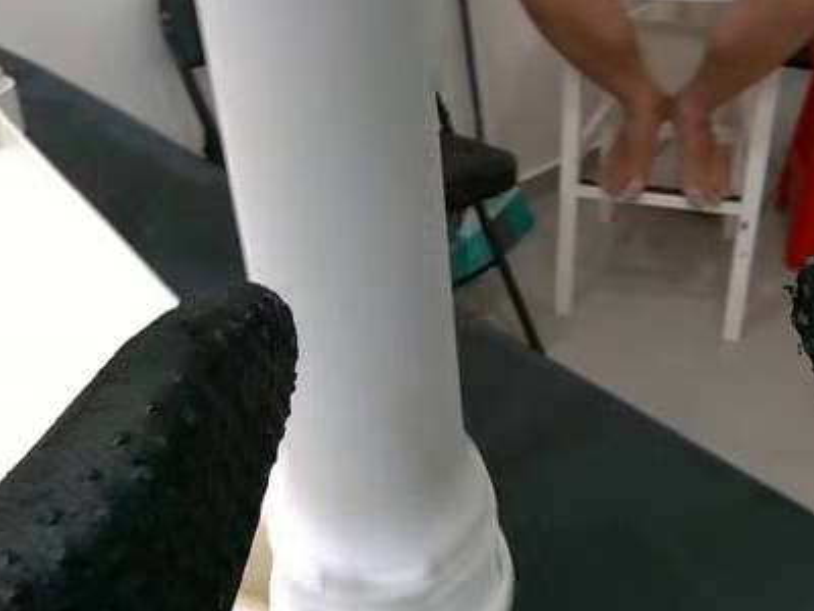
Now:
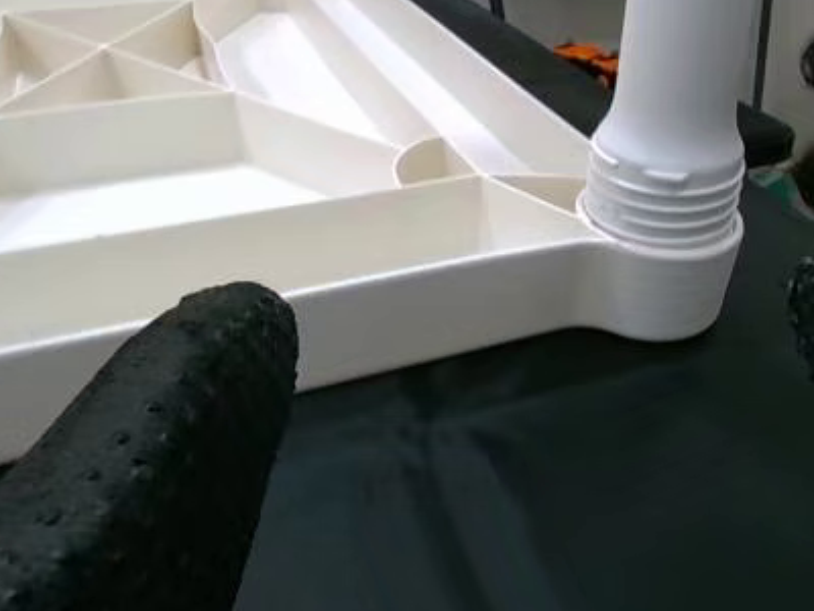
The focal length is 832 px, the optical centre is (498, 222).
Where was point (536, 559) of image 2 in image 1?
out of view
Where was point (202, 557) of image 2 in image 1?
on the gripper
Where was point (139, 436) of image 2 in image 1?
on the gripper
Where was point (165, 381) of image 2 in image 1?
on the gripper
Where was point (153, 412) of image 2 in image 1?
on the gripper
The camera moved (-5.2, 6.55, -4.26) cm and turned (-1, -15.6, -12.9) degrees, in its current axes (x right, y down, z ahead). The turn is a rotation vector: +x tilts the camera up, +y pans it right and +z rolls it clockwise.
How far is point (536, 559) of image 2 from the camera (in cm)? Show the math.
In image 1: out of view, so can't triangulate
Depth ≈ 19.0 cm
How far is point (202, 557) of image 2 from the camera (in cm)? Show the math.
In image 1: it moves with the camera, so can't triangulate
Depth ≈ 6.8 cm
